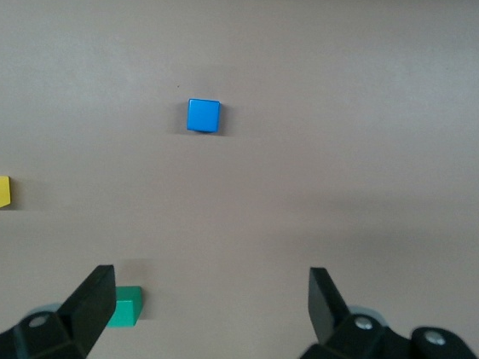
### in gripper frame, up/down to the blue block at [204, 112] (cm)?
up by 8.6cm

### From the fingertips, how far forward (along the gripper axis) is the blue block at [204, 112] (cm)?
37.5cm

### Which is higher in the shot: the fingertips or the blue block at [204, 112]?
the blue block at [204, 112]

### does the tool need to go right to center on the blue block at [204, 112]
no

